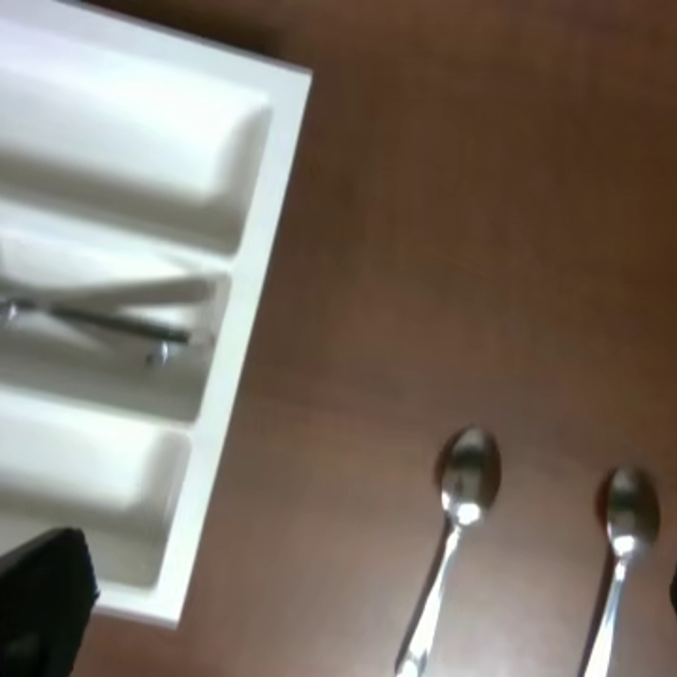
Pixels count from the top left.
Measured from the camera, the spoon @ column 471, row 471 is 16.7 in away.
Measured sideways from the fingers, the position of the spoon @ column 471, row 471 is 2.5 in to the right.
